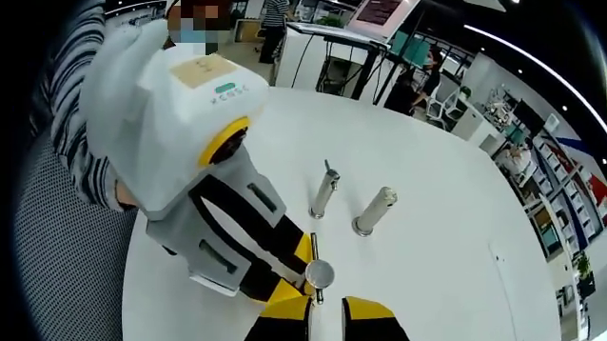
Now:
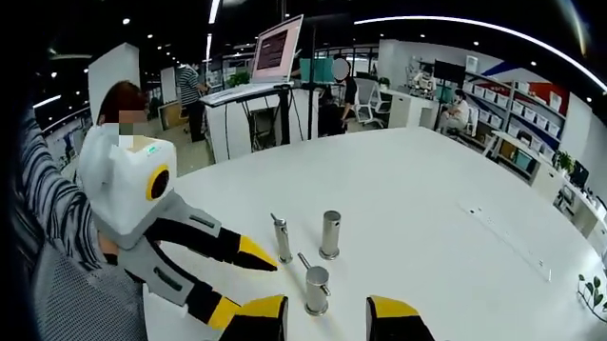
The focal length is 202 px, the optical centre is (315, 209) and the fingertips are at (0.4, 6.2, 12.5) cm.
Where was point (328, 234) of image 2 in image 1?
[374, 210]
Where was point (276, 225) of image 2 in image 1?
[328, 175]
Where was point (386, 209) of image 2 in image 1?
[431, 213]
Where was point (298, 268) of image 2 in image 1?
[323, 230]
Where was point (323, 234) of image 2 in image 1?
[368, 208]
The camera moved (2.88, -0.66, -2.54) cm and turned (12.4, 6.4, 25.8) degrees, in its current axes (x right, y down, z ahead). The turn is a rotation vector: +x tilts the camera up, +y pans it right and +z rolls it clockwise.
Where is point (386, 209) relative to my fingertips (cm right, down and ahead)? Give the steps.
In image 1: (431, 213)
Lens distortion: too large to triangulate
Estimated depth: about 34.0 cm
Right of the camera: about 12.6 cm
Down from the camera: about -0.1 cm
Offset = (right, down, depth) - fingertips = (12.6, -0.1, 34.0) - (0.4, 6.2, 12.5) = (12.2, -6.3, 21.5) cm
Between the fingers? no
